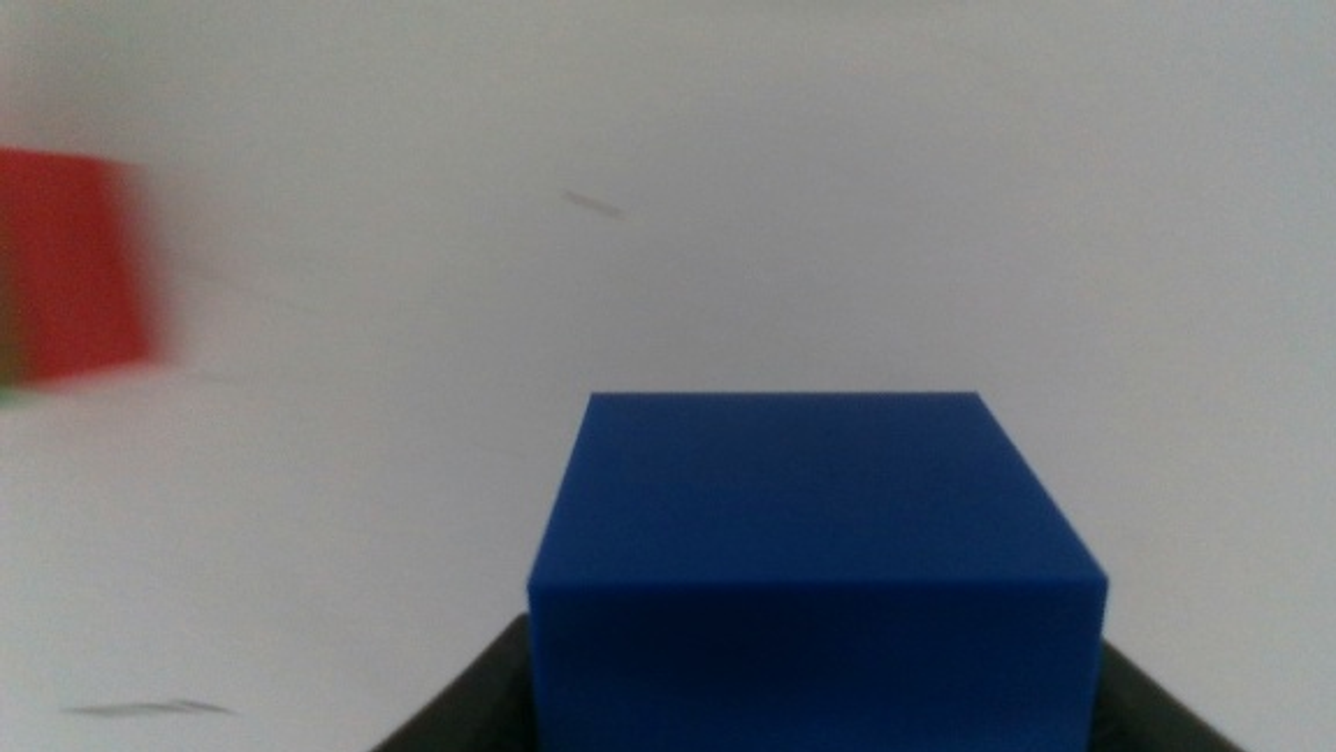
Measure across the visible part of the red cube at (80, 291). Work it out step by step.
Actual size ≈ 5.3 cm
Edge pixels: (80, 154), (80, 377)
Size in pixels = 377 - 154 = 223 px
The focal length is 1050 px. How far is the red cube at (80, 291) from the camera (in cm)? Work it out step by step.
Depth = focal length × actual size / size in pixels = 1050 × 5.3 / 223 = 25.0 cm
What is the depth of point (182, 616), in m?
0.274
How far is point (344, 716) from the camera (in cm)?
27.8
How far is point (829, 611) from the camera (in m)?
0.095
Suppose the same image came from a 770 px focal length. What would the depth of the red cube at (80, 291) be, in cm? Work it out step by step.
Depth = focal length × actual size / size in pixels = 770 × 5.3 / 223 = 18.3 cm
